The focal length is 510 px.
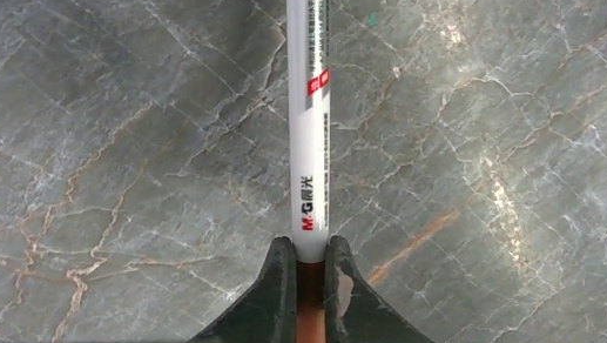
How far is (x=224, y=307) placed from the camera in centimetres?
19.1

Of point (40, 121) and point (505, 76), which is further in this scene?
point (505, 76)

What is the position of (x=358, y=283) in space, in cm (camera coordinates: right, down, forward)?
(1.2, 2.4, 10.5)

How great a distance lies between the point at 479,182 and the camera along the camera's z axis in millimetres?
186

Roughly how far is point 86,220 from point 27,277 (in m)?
0.030

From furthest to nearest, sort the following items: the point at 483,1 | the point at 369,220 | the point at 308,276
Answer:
the point at 369,220 > the point at 483,1 > the point at 308,276

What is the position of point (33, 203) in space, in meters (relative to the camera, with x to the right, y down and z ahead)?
(-0.081, 0.010, 0.155)

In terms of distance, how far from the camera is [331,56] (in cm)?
15.0

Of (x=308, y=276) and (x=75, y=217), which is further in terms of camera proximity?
(x=75, y=217)

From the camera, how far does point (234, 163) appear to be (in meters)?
0.161

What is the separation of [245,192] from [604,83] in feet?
0.425

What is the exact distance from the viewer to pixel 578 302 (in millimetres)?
236

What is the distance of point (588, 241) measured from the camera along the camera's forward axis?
215 mm

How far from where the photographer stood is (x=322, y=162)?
13.0 centimetres

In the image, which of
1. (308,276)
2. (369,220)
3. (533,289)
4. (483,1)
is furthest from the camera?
(533,289)

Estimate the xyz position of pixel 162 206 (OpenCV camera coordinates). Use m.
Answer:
(-0.045, 0.011, 0.164)

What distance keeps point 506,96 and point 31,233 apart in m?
0.159

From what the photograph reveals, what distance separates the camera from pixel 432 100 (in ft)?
0.537

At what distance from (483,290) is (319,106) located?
0.136 meters

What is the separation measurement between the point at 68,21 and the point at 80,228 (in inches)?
2.56

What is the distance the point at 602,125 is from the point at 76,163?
0.181 meters

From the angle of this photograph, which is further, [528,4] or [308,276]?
[528,4]

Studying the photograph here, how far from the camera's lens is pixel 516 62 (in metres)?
0.163
